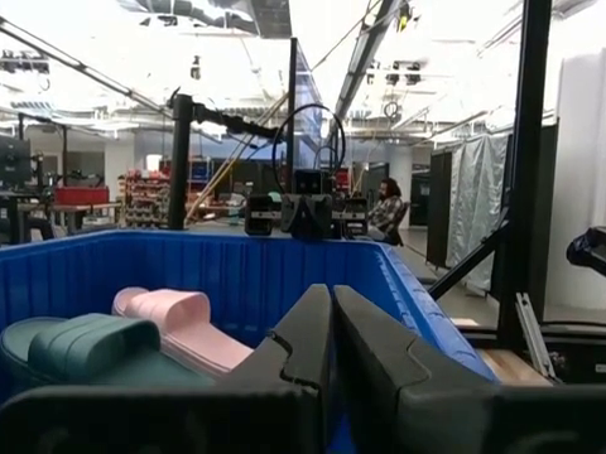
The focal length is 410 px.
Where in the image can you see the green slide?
(89, 347)

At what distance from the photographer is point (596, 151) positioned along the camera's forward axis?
3.420 metres

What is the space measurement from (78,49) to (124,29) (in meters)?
0.575

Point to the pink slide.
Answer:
(171, 314)

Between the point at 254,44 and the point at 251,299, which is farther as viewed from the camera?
the point at 254,44

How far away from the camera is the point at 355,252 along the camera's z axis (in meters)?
0.577

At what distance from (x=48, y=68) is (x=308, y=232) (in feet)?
18.094

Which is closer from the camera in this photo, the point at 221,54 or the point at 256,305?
the point at 256,305

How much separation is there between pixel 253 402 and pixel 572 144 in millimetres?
4211

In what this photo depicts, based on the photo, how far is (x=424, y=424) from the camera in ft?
0.165

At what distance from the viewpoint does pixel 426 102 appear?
16.867 feet

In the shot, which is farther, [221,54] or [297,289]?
[221,54]

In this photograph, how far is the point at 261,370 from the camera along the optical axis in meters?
0.062

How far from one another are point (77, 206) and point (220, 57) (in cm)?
248.9

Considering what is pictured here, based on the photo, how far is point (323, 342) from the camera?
0.239 feet

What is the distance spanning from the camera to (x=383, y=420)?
0.065 metres

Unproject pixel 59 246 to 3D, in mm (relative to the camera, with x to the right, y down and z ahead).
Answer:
(-305, 25, 502)

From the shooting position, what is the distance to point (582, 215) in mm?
3510

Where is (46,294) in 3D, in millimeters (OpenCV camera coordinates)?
(-307, 81, 476)
